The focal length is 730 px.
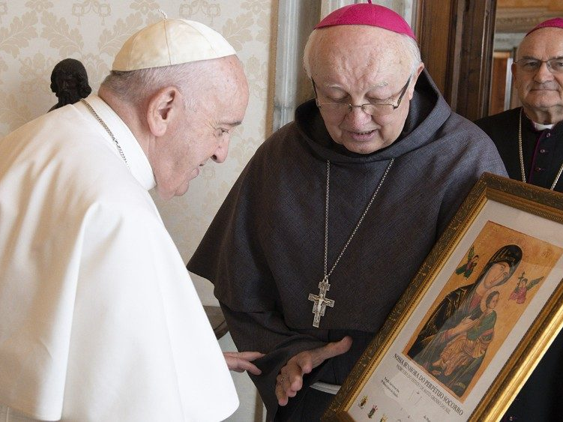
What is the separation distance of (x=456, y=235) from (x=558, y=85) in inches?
50.2

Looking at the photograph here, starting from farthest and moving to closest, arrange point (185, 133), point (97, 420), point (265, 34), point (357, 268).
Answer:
point (265, 34) > point (357, 268) > point (185, 133) > point (97, 420)

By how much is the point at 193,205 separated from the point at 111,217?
84.7 inches

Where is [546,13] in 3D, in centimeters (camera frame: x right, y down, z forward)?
(158, -118, 438)

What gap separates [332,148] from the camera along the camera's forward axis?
2.34 m

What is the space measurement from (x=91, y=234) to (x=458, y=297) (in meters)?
0.86

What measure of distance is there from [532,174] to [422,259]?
3.70ft

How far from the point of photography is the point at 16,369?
1.44 meters

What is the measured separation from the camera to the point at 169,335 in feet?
4.85

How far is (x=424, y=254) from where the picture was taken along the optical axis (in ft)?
6.66

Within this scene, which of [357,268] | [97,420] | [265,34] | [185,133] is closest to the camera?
[97,420]

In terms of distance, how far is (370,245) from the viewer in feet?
7.01

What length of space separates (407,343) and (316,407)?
0.57 m

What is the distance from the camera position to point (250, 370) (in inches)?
89.8

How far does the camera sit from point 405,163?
7.13 feet

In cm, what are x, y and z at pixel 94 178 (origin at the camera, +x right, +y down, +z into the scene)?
(-39, -7, 151)

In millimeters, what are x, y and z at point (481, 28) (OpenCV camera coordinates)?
(966, -879, 3536)

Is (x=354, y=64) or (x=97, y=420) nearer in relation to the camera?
(x=97, y=420)

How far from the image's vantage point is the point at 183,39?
1.82 metres

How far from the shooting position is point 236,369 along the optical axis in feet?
7.58

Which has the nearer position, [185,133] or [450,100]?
[185,133]

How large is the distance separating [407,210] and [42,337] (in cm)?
111
